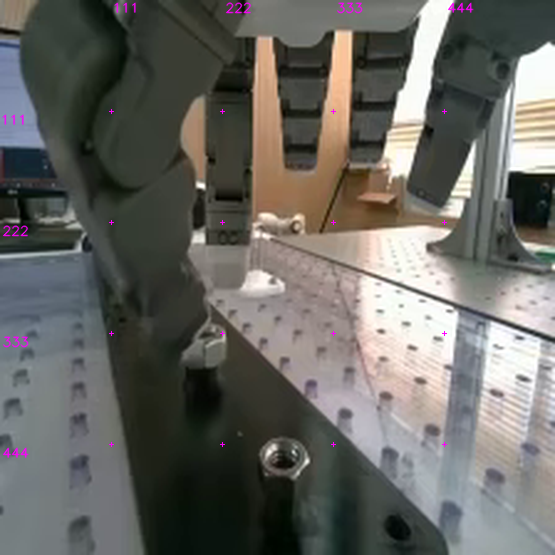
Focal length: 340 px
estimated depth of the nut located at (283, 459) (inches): 3.7
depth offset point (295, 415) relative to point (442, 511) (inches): 1.1
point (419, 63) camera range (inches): 112.9
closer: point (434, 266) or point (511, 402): point (511, 402)
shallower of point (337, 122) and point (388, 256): point (388, 256)
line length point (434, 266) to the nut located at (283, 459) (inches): 14.2
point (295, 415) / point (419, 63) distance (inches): 129.6
